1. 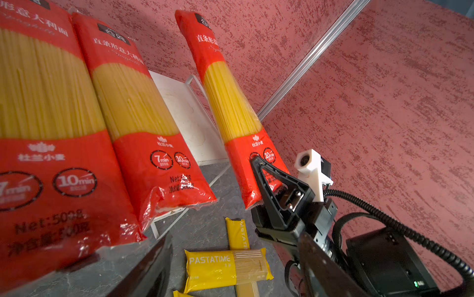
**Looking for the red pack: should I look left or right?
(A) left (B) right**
(A)

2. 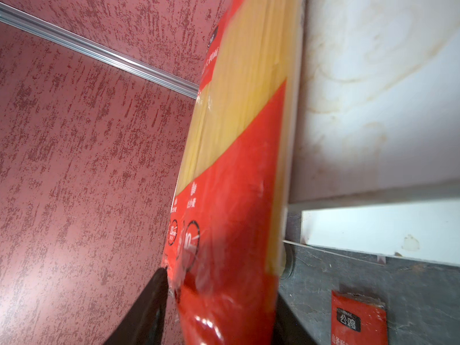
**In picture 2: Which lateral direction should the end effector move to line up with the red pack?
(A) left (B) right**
(B)

